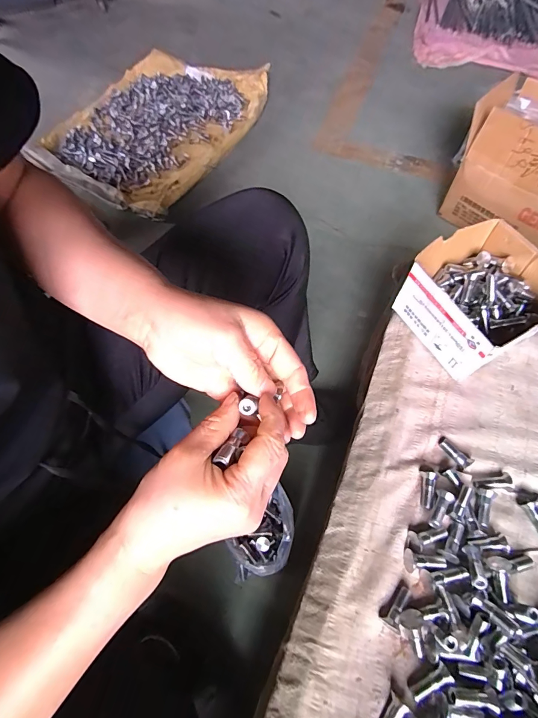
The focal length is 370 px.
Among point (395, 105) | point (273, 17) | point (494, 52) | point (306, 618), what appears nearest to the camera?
point (306, 618)

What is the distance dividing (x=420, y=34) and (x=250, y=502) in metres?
2.124

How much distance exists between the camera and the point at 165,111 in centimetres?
125.1

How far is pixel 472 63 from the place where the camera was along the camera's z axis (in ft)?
4.896

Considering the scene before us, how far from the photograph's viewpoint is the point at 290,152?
115.9 centimetres

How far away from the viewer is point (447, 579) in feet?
1.048

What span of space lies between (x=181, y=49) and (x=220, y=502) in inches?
80.20

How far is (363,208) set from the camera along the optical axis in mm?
1049

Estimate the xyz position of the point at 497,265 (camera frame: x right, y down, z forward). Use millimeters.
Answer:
(287, -115, 453)

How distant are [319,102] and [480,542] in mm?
1477

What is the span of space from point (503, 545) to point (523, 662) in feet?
0.288

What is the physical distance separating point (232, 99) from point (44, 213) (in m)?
1.268

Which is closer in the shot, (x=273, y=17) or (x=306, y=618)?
(x=306, y=618)

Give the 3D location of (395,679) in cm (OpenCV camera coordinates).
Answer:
(10.5, 26.5, 29.1)

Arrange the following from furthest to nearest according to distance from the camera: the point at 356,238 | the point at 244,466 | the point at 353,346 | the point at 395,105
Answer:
1. the point at 395,105
2. the point at 356,238
3. the point at 353,346
4. the point at 244,466

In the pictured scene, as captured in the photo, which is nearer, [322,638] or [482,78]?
[322,638]

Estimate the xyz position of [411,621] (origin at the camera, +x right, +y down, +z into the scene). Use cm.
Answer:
(12.1, 22.3, 29.9)

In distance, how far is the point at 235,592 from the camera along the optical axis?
581mm

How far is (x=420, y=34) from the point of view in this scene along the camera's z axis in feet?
5.272

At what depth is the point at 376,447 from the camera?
39.1 centimetres

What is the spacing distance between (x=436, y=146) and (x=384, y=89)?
35.1 centimetres

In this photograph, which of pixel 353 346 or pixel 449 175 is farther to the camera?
pixel 449 175

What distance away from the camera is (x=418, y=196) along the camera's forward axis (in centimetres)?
107.2
